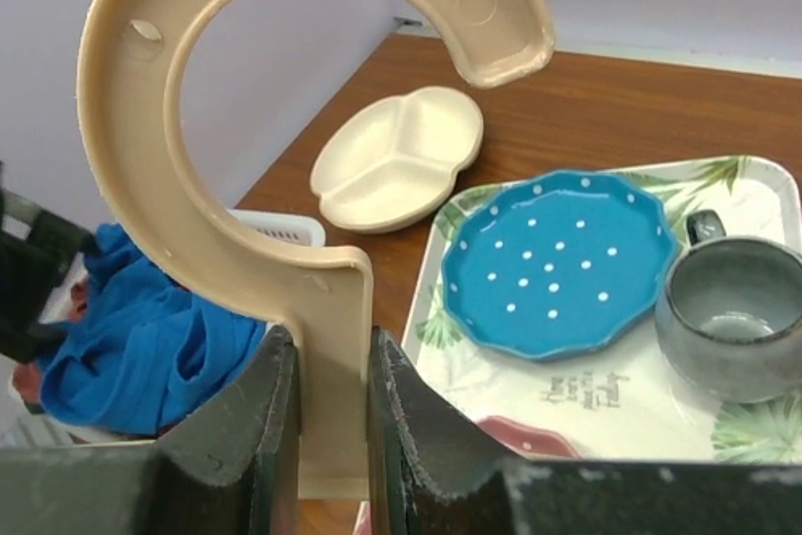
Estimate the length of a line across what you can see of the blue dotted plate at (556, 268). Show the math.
Actual size ≈ 19.3 cm
Edge pixels: (471, 337), (645, 192)
Size in pixels = √((645 - 471)² + (337 - 192)²) = 226 px
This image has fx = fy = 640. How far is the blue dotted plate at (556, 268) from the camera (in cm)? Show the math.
Distance = focal length · actual size / size in pixels = 640 · 19.3 / 226 = 54.7 cm
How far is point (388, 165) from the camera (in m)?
0.72
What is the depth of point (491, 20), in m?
0.10
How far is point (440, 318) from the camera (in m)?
0.59
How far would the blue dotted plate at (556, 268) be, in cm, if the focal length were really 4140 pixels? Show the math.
Distance = focal length · actual size / size in pixels = 4140 · 19.3 / 226 = 353.5 cm
